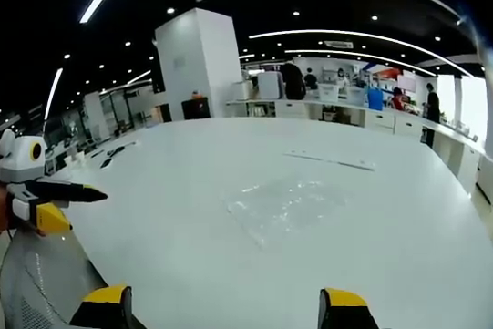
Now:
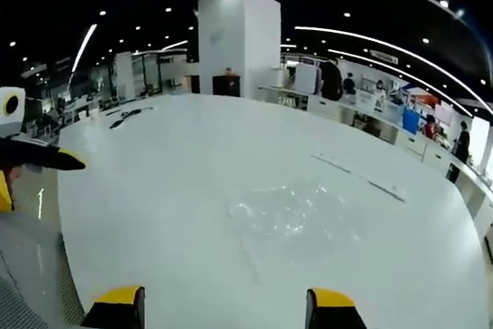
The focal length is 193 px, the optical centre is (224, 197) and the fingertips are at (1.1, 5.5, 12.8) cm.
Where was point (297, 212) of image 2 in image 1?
[284, 201]
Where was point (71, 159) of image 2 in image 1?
[95, 192]
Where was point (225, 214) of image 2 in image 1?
[225, 212]
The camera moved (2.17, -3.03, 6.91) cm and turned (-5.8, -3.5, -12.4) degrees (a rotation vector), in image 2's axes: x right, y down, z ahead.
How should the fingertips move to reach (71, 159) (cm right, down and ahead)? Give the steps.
Same point in image 1: (95, 192)
Lens distortion: too large to triangulate
Depth by eye ≈ 19.6 cm
Right of the camera ≈ -20.6 cm
Down from the camera ≈ -5.0 cm
Offset = (right, down, depth) - fingertips = (-20.6, -5.0, 19.6) - (1.1, 5.5, 12.8) = (-21.7, -10.5, 6.8) cm
Is that point where the fingertips would close? no
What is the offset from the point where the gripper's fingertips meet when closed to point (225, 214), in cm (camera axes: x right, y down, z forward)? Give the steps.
Same point in image 1: (225, 212)
Lens distortion: small
Corrected for the turn = (225, 212) rotated by (5.8, 3.5, 12.4) degrees = (236, 194)
Shift in y = 194 - 214 = -20 px
Pixels from centre = 194 - 197 = -3 px
Depth = (focal length × move down - pixels from centre × move ahead) / shift = (193 × (-3.03) - (-3) × 6.91) / (-20) = (-584.79 - (-20.73)) / (-20) = -564.06 / (-20) = 28.2 cm
Right of the camera = (x - centre x) × depth / focal length = (225 - 224) × 28.2 / 193 = 0.1 cm
Down from the camera = (y - centre y) × depth / focal length = (214 - 197) × 28.2 / 193 = 2.5 cm
Offset = (right, down, depth) - fingertips = (0.1, 2.5, 28.2) - (1.1, 5.5, 12.8) = (-1.0, -3.0, 15.4) cm
Is that point where the fingertips would close? no
